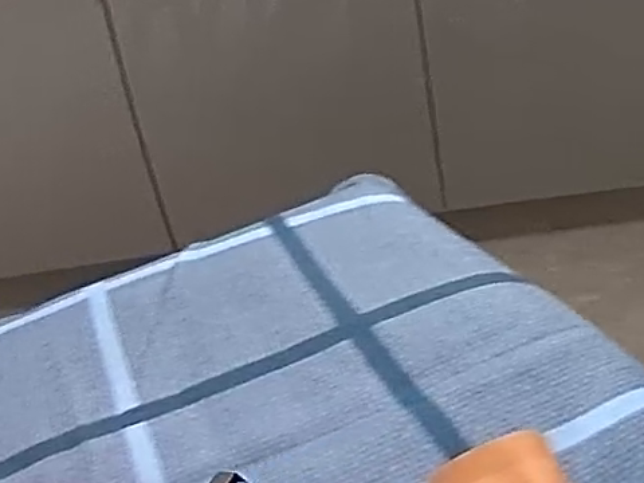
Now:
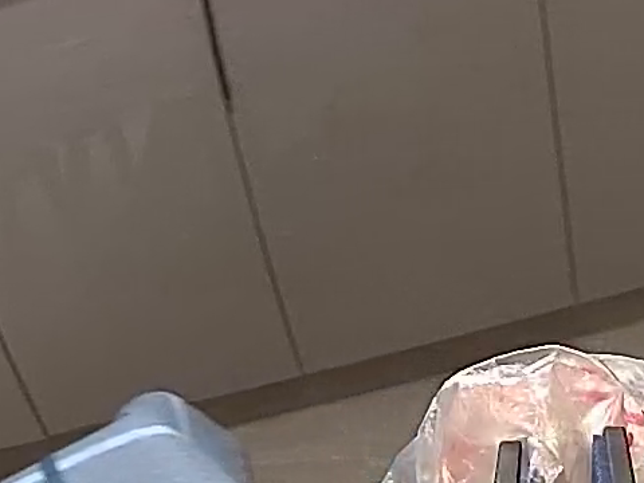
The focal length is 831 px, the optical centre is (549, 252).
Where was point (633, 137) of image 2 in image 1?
out of view
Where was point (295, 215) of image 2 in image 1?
[462, 52]
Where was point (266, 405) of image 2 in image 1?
hidden
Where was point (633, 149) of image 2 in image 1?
out of view
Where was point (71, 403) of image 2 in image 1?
[206, 218]
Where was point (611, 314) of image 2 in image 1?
out of view
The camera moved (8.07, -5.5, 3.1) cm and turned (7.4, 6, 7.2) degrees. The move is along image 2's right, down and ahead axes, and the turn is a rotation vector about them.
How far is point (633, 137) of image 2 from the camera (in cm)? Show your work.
In image 1: out of view, so can't triangulate
Estimated depth ≈ 118.2 cm
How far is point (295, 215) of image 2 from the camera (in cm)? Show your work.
In image 1: (462, 52)
Lens distortion: too large to triangulate
Estimated depth ≈ 107.1 cm
